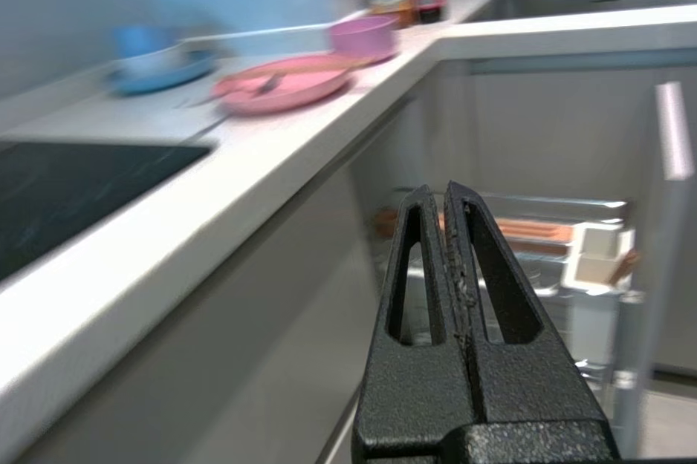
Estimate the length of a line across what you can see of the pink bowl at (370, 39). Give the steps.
Real size ≈ 9.9 cm
Edges: (331, 39), (395, 39)
Size in pixels = 395 - 331 = 64 px
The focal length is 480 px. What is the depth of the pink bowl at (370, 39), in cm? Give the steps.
Depth = focal length * real size / size in pixels = 480 * 9.9 / 64 = 74.2 cm
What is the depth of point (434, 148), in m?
0.929
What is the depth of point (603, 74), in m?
0.782
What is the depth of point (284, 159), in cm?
47.6
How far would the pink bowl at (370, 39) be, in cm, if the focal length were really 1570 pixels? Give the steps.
Depth = focal length * real size / size in pixels = 1570 * 9.9 / 64 = 242.9 cm
